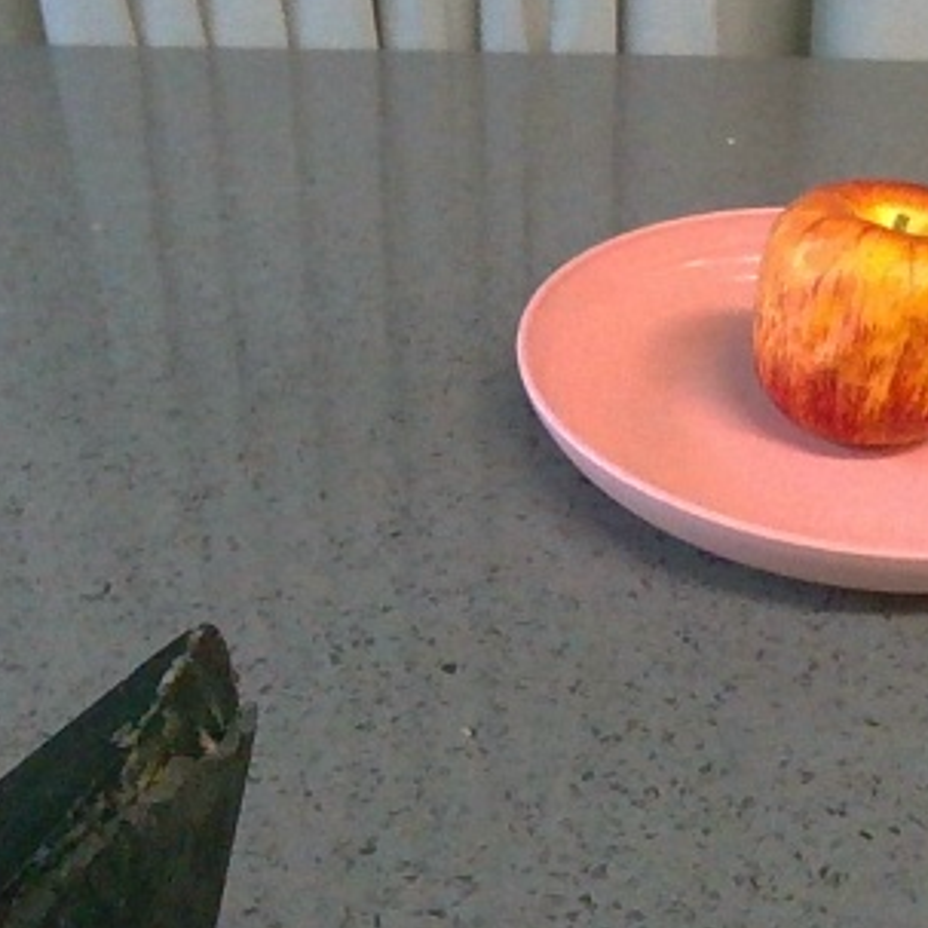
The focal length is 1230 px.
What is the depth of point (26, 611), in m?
0.279
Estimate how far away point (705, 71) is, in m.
0.688
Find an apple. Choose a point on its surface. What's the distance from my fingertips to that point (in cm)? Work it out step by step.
Where the fingertips would meet: at (725, 643), depth ~ 10.2 cm
Apple: at (886, 283), depth ~ 29.7 cm
Forward = object depth - fingertip depth = 29.7 - 10.2 = 19.5 cm
Right of the fingertips ~ 5.6 cm
Down from the fingertips ~ -4.6 cm
Distance = sqrt(forward**2 + right**2 + down**2) = sqrt(19.5**2 + 5.6**2 + (-4.6)**2) = 20.8 cm
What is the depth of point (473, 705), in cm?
25.4
